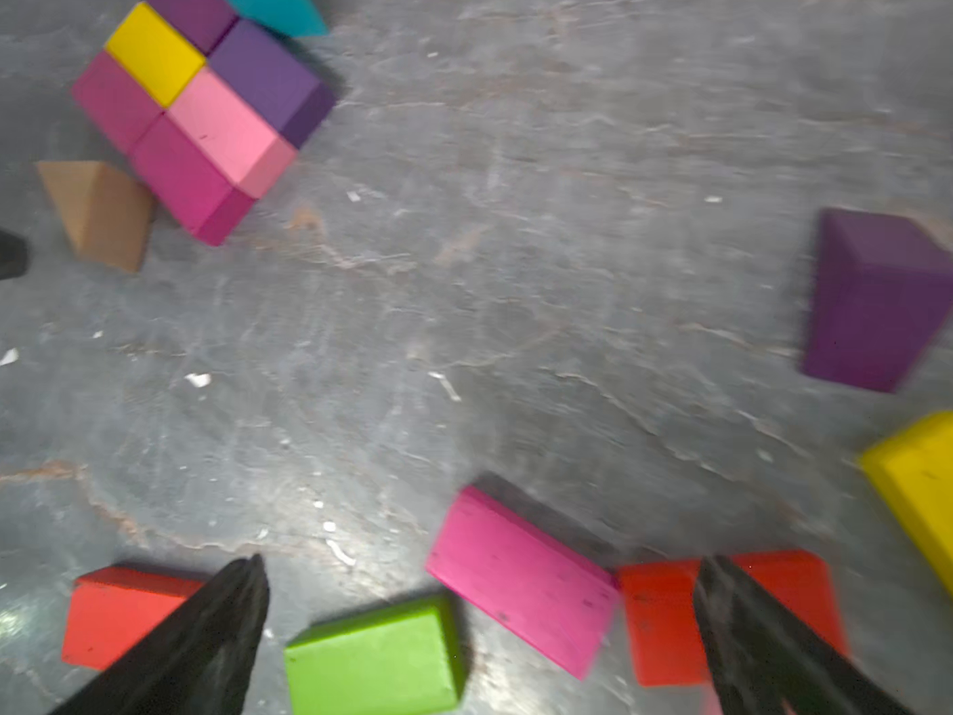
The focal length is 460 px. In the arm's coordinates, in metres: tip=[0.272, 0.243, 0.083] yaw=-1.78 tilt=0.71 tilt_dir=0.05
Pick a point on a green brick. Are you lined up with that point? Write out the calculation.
Green brick: pixel (374, 667)
Where the gripper would land, going straight down: (522, 523)
Gap right in the picture ≈ -0.052 m
Gap up in the picture ≈ -0.046 m
Picture right, in the arm's axes = (cos(yaw), sin(yaw)) = (cos(-1.78), sin(-1.78)) = (-0.208, -0.978)
Picture up, in the arm's axes = (-sin(yaw), cos(yaw)) = (0.978, -0.208)
Move = gap right · picture right + gap up · picture up = -0.052 · (-0.208, -0.978) + (-0.046) · (0.978, -0.208) = (-0.034, 0.060) m
Goal = tip + move = (0.272, 0.243) + (-0.034, 0.060) = (0.238, 0.303) m
Length of the move = √((-0.034)² + 0.060²) = 0.069 m
Lined up (within 0.02 m)? 0.069 ≥ 0.02, so no
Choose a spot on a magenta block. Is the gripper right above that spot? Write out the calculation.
Magenta block: pixel (496, 560)
Where the gripper would land, going straight down: (522, 523)
Gap right in the picture ≈ -0.009 m
Gap up in the picture ≈ -0.011 m
Picture right, in the arm's axes = (cos(yaw), sin(yaw)) = (cos(-1.78), sin(-1.78)) = (-0.208, -0.978)
Picture up, in the arm's axes = (-sin(yaw), cos(yaw)) = (0.978, -0.208)
Move = gap right · picture right + gap up · picture up = -0.009 · (-0.208, -0.978) + (-0.011) · (0.978, -0.208) = (-0.009, 0.011) m
Goal = tip + move = (0.272, 0.243) + (-0.009, 0.011) = (0.263, 0.254) m
Length of the move = √((-0.009)² + 0.011²) = 0.014 m
Lined up (within 0.02 m)? 0.014 < 0.02, so yes
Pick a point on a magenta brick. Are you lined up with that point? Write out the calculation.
Magenta brick: pixel (207, 205)
Where the gripper would land, going straight down: (522, 523)
Gap right in the picture ≈ -0.141 m
Gap up in the picture ≈ 0.120 m
Picture right, in the arm's axes = (cos(yaw), sin(yaw)) = (cos(-1.78), sin(-1.78)) = (-0.208, -0.978)
Picture up, in the arm's axes = (-sin(yaw), cos(yaw)) = (0.978, -0.208)
Move = gap right · picture right + gap up · picture up = -0.141 · (-0.208, -0.978) + 0.120 · (0.978, -0.208) = (0.147, 0.113) m
Goal = tip + move = (0.272, 0.243) + (0.147, 0.113) = (0.419, 0.356) m
Length of the move = √(0.147² + 0.113²) = 0.185 m
Lined up (within 0.02 m)? 0.185 ≥ 0.02, so no
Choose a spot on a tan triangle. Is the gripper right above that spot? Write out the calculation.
Tan triangle: pixel (68, 176)
Where the gripper would land, going straight down: (522, 523)
Gap right in the picture ≈ -0.204 m
Gap up in the picture ≈ 0.133 m
Picture right, in the arm's axes = (cos(yaw), sin(yaw)) = (cos(-1.78), sin(-1.78)) = (-0.208, -0.978)
Picture up, in the arm's axes = (-sin(yaw), cos(yaw)) = (0.978, -0.208)
Move = gap right · picture right + gap up · picture up = -0.204 · (-0.208, -0.978) + 0.133 · (0.978, -0.208) = (0.173, 0.172) m
Goal = tip + move = (0.272, 0.243) + (0.173, 0.172) = (0.445, 0.415) m
Length of the move = √(0.173² + 0.172²) = 0.244 m
Lined up (within 0.02 m)? 0.244 ≥ 0.02, so no
